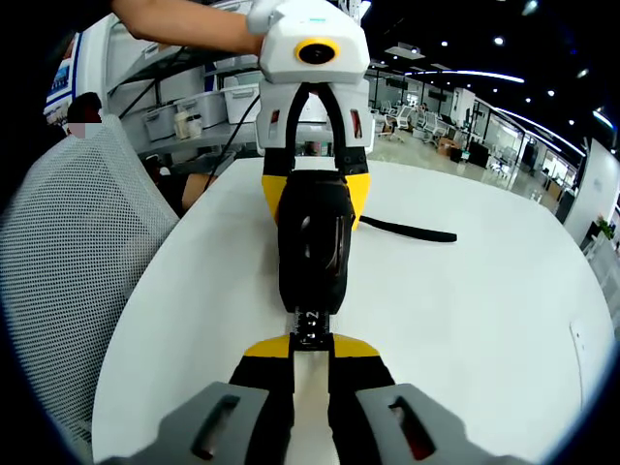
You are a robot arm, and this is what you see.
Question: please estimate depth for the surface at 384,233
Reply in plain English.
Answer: The surface at 384,233 has a depth from the camera of 0.228 m.

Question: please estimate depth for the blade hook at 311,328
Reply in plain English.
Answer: The blade hook at 311,328 has a depth from the camera of 0.120 m.

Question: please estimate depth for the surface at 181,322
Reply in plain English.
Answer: The surface at 181,322 has a depth from the camera of 0.135 m.

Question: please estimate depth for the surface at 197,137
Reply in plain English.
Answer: The surface at 197,137 has a depth from the camera of 0.844 m.

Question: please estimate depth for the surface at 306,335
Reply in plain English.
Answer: The surface at 306,335 has a depth from the camera of 0.117 m.

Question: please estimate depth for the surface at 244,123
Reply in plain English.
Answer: The surface at 244,123 has a depth from the camera of 0.995 m.

